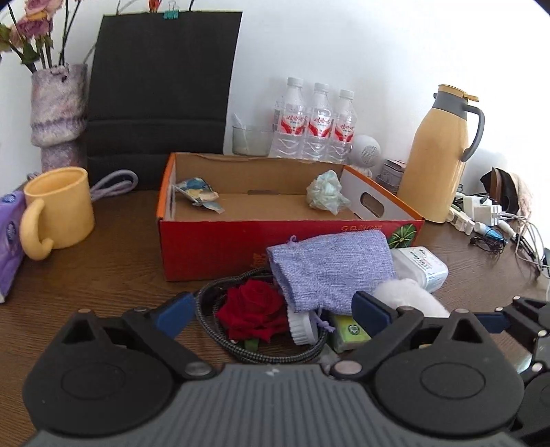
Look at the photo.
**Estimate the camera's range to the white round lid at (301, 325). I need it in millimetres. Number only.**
182

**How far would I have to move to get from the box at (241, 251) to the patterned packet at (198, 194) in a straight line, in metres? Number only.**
0.168

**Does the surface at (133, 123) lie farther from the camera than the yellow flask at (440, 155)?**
no

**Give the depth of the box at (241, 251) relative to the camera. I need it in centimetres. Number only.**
24.4

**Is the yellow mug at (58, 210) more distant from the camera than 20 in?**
no

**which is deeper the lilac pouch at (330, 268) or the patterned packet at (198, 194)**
patterned packet

